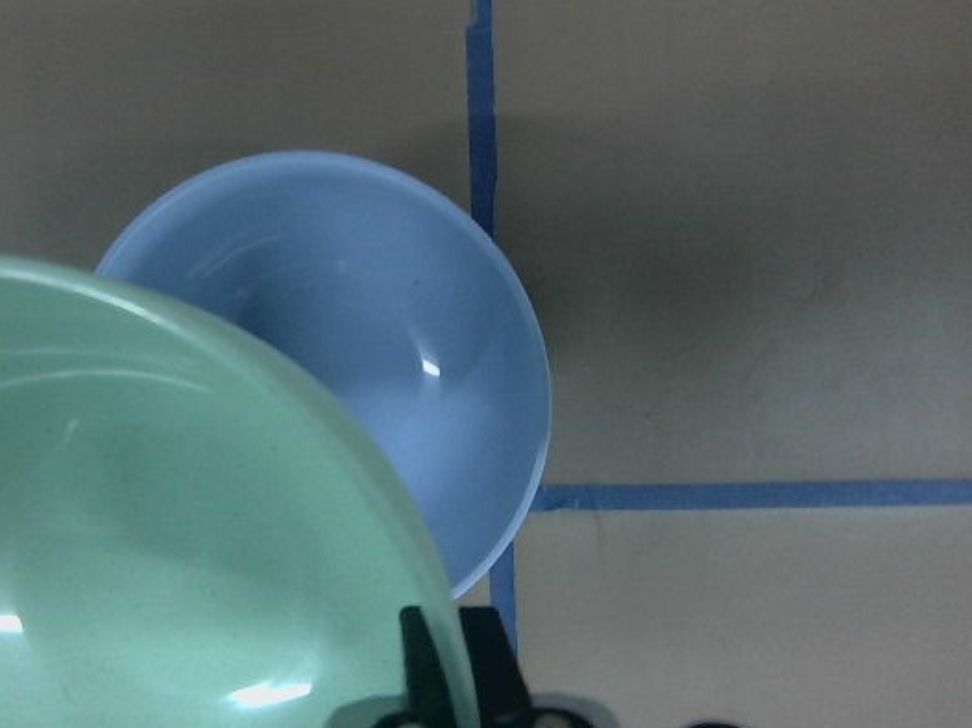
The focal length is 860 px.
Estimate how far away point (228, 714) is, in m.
0.18
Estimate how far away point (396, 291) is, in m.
0.32
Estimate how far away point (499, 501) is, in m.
0.28
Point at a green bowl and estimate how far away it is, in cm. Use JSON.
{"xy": [98, 544], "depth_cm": 18.3}
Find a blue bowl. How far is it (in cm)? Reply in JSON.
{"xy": [329, 255], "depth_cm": 31.3}
